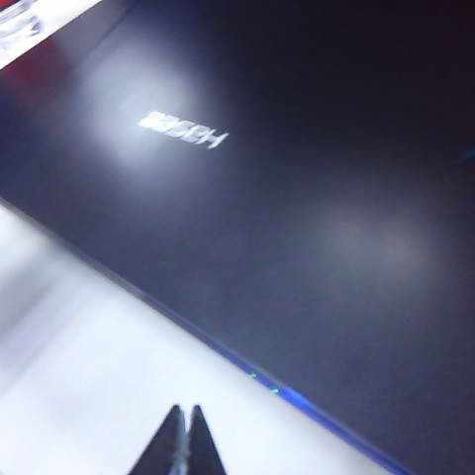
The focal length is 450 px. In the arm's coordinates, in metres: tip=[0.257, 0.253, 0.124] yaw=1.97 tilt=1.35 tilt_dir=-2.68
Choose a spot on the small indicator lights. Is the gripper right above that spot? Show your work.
Small indicator lights: pixel (253, 375)
Spot straight below the gripper: (225, 465)
Gap right in the image: about 0.007 m
Gap up in the image: about 0.027 m
Image right, in the arm's axes = (cos(yaw), sin(yaw)) = (cos(1.97), sin(1.97)) = (-0.389, 0.921)
Image up, in the arm's axes = (-sin(yaw), cos(yaw)) = (-0.921, -0.389)
Move = gap right * image right + gap up * image up = 0.007 * (-0.389, 0.921) + 0.027 * (-0.921, -0.389) = (-0.028, -0.004) m
New position = tip + move = (0.257, 0.253) + (-0.028, -0.004) = (0.229, 0.249) m
Length of the move = sqrt((-0.028)^2 + (-0.004)^2) = 0.028 m
Lined up (within 0.02 m)? 0.028 >= 0.02, so no
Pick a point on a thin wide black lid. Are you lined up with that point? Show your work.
Thin wide black lid: pixel (302, 178)
Spot straight below the gripper: (225, 465)
Gap right in the image: about 0.031 m
Gap up in the image: about 0.103 m
Image right, in the arm's axes = (cos(yaw), sin(yaw)) = (cos(1.97), sin(1.97)) = (-0.389, 0.921)
Image up, in the arm's axes = (-sin(yaw), cos(yaw)) = (-0.921, -0.389)
Move = gap right * image right + gap up * image up = 0.031 * (-0.389, 0.921) + 0.103 * (-0.921, -0.389) = (-0.107, -0.012) m
New position = tip + move = (0.257, 0.253) + (-0.107, -0.012) = (0.150, 0.241) m
Length of the move = sqrt((-0.107)^2 + (-0.012)^2) = 0.108 m
Lined up (within 0.02 m)? 0.108 >= 0.02, so no
